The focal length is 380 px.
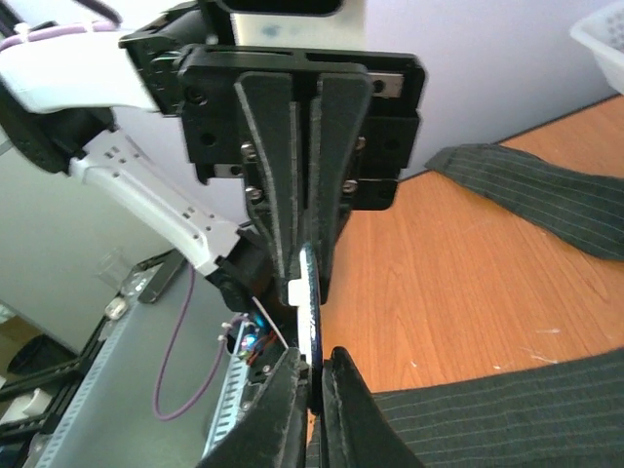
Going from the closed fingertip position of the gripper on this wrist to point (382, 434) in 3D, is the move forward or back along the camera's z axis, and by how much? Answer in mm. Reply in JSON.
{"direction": "back", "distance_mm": 39}

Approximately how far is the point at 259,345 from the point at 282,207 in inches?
17.74

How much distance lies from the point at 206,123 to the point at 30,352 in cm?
289.4

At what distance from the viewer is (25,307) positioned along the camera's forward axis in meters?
1.285

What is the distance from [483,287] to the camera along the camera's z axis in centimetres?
43.2

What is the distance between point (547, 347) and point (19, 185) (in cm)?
114.6

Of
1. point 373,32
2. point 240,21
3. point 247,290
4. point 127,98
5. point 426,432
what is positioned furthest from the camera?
point 373,32

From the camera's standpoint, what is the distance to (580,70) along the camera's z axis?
594 mm

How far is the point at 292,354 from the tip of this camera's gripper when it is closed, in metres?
0.011

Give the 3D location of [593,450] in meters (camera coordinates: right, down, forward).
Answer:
(0.209, 0.162, 0.281)

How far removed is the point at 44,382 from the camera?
746 millimetres

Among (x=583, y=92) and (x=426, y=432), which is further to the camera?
(x=583, y=92)

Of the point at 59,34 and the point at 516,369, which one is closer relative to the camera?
the point at 59,34

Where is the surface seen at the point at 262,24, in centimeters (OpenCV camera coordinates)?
(-2.0, -8.4, 15.3)

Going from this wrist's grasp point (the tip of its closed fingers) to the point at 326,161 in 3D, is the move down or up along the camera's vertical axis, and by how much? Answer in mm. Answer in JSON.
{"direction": "up", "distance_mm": 55}

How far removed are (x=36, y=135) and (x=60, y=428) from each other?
543 mm

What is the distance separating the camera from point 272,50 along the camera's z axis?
0.511 ft

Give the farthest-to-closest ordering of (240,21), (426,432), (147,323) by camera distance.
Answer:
(147,323) → (426,432) → (240,21)

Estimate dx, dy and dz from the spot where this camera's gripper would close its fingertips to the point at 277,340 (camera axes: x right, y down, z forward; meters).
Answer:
(-0.049, 0.117, 0.429)

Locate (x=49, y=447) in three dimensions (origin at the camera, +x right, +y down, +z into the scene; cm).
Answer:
(-43.9, 36.0, 63.2)

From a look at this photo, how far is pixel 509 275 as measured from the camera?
0.425m

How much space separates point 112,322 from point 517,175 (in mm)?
828

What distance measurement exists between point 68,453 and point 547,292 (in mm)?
721

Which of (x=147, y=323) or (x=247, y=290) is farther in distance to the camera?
(x=147, y=323)

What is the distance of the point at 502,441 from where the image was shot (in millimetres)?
314

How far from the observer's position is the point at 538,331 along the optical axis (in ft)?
1.198

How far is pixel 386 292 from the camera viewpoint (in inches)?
19.75
